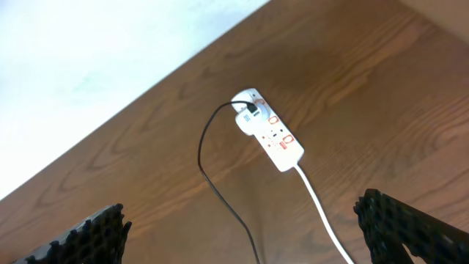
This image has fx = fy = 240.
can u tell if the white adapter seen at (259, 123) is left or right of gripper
For the white adapter seen at (259, 123), it's right.
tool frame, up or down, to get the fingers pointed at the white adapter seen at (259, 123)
You'd move down.
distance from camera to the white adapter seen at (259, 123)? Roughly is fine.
I'd say 0.50 m.
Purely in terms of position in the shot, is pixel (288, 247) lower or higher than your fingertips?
In the shot, pixel (288, 247) appears lower than the fingertips.
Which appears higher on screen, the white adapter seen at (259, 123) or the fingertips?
The white adapter seen at (259, 123) is higher in the image.
